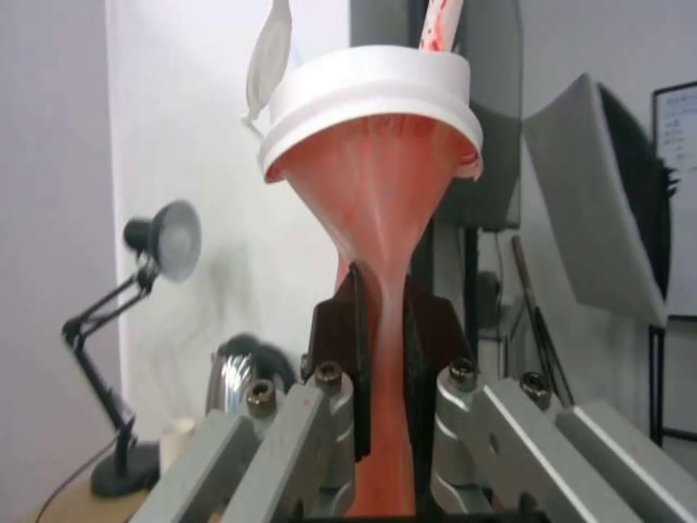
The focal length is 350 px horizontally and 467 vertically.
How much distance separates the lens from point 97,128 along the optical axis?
105.7 cm

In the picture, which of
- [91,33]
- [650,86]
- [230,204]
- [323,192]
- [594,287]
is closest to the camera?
[323,192]

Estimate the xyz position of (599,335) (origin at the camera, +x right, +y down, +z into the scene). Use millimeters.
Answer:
(1661, 355, 2315)

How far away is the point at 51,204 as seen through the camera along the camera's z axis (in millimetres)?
994

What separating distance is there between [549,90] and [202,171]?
2277 mm

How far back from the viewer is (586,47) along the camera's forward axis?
7.082 feet

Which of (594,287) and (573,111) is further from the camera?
(594,287)

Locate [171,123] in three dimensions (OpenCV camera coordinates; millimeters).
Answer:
(-480, -285, 943)

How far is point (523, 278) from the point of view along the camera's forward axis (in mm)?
2373

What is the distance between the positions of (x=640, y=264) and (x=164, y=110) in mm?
1531

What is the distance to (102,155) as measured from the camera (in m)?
1.07

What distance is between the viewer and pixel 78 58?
1.02 m

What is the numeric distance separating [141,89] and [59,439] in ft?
2.63

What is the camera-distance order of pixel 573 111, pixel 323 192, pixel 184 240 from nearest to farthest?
1. pixel 323 192
2. pixel 184 240
3. pixel 573 111

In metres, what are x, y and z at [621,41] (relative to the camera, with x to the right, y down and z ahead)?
(1.615, -0.992, 2.066)

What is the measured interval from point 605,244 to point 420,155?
1500 millimetres

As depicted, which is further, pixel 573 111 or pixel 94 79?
pixel 573 111

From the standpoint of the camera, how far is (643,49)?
2011 mm

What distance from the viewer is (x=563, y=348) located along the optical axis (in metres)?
2.42

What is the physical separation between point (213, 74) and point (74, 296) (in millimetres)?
667

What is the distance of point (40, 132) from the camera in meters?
0.97

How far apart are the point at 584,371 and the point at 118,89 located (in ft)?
9.20

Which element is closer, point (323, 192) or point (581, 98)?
point (323, 192)
